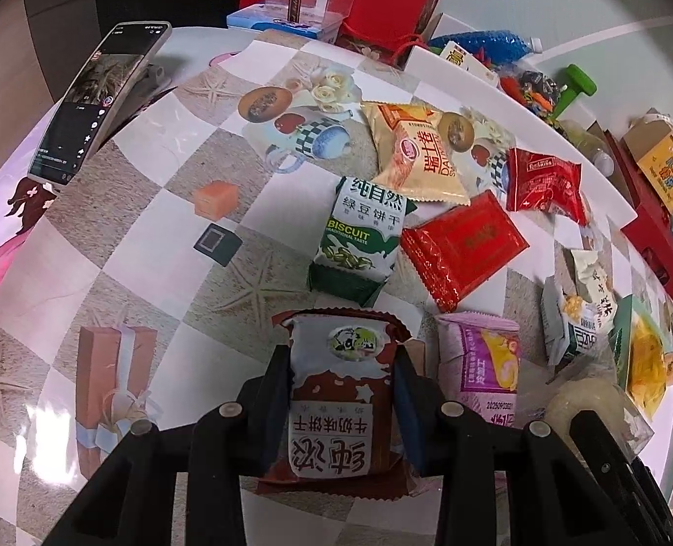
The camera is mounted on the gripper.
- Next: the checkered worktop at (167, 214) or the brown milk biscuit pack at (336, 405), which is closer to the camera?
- It's the brown milk biscuit pack.
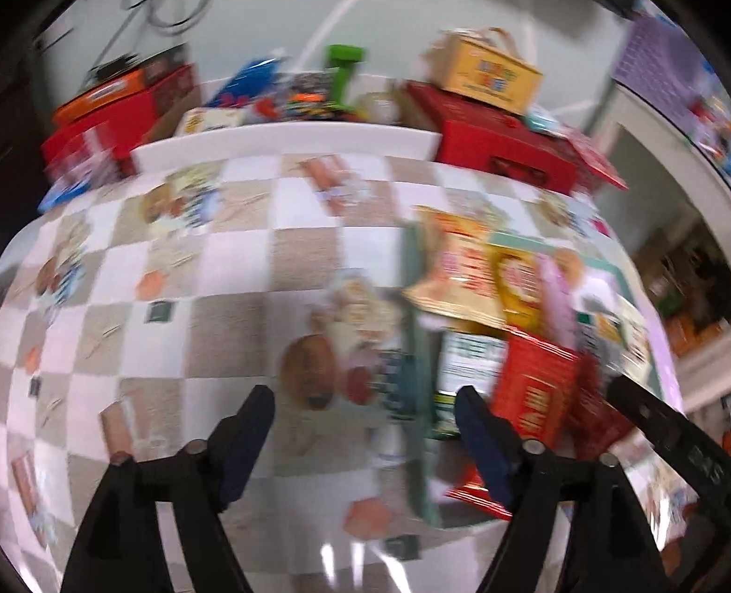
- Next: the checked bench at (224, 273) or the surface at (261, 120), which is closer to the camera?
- It's the checked bench at (224, 273).
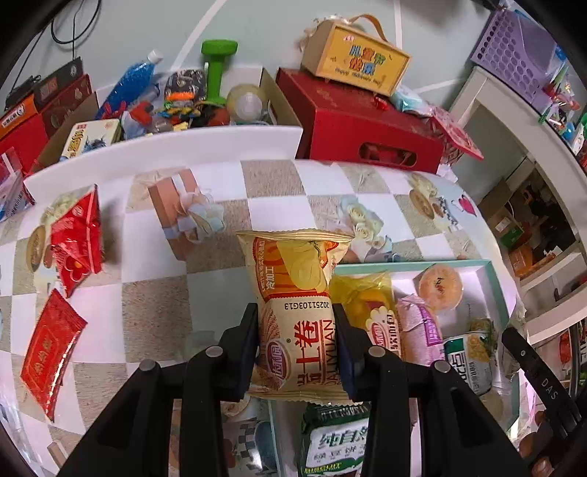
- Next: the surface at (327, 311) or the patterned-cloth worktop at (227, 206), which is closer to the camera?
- It's the surface at (327, 311).
